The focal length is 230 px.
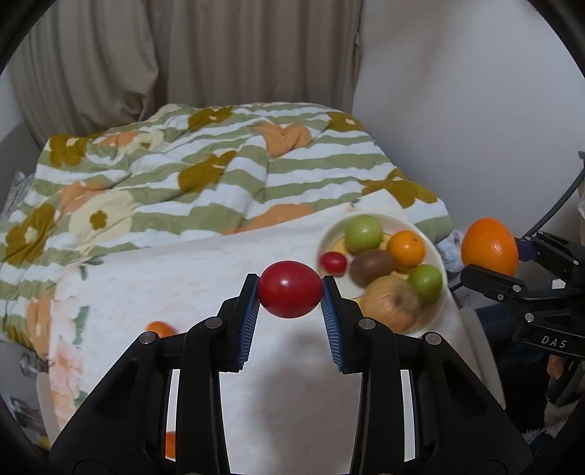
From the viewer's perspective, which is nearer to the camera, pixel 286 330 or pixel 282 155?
pixel 286 330

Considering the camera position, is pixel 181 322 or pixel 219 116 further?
pixel 219 116

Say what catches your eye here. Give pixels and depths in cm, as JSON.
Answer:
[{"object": "red tomato", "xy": [289, 294], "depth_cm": 9.5}]

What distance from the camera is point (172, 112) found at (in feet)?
3.013

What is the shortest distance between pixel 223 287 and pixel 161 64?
1.199 meters

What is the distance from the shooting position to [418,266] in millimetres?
264

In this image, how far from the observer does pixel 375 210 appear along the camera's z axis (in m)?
0.375

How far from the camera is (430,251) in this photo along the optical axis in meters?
0.290

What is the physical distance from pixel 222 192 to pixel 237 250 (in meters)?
0.269

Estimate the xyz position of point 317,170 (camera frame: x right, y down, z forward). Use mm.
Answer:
(90, -178, 736)

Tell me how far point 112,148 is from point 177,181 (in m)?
0.444

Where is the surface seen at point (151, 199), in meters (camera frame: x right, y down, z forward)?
(-0.425, -0.075, 0.588)

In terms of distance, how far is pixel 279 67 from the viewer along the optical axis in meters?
1.049

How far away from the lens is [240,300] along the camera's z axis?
3.47 inches

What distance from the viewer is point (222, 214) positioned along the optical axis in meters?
0.510

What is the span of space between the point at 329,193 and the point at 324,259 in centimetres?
35.1

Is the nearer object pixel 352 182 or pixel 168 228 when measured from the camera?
pixel 168 228

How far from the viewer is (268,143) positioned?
2.474ft
